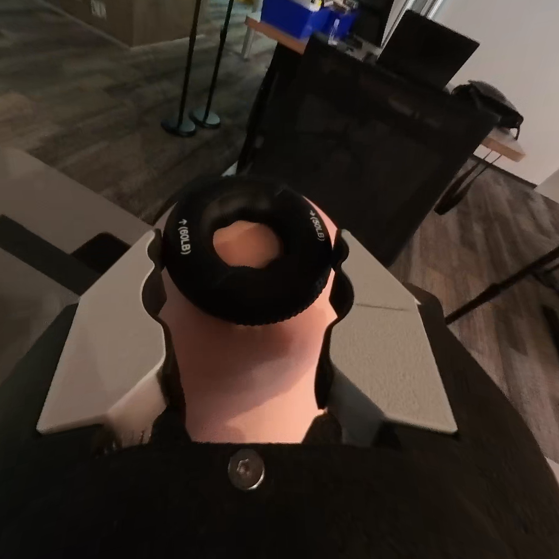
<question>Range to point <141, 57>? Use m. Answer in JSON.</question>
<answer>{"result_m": 2.456}</answer>
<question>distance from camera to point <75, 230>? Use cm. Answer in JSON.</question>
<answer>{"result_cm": 47.7}</answer>
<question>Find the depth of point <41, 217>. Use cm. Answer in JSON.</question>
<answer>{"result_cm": 46.4}</answer>
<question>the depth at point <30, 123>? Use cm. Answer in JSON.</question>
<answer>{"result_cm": 149.4}</answer>
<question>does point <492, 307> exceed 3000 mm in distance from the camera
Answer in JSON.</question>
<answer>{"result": false}</answer>
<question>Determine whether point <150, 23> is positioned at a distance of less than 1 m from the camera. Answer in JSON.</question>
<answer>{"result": false}</answer>
